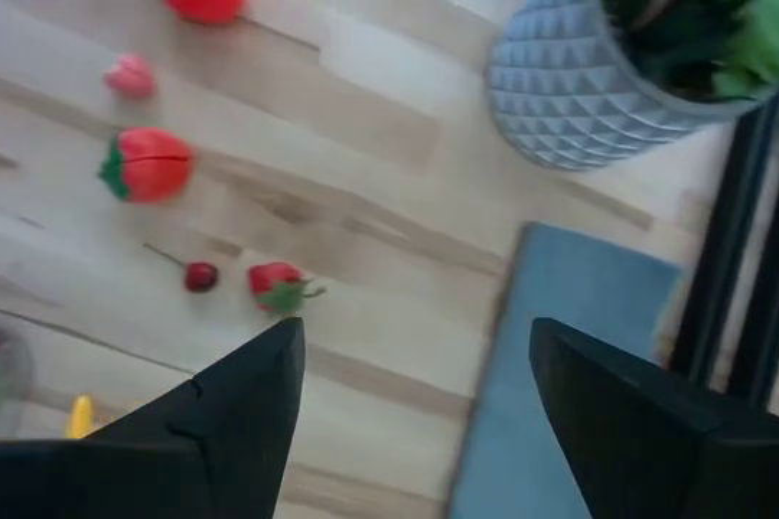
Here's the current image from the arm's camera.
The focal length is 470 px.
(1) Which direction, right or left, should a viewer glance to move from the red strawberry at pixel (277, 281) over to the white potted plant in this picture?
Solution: Right
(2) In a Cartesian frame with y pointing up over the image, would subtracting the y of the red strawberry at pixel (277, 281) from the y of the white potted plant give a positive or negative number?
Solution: Positive
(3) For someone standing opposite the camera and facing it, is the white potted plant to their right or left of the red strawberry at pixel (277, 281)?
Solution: Left
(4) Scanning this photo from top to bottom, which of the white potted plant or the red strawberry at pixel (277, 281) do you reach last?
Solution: The red strawberry
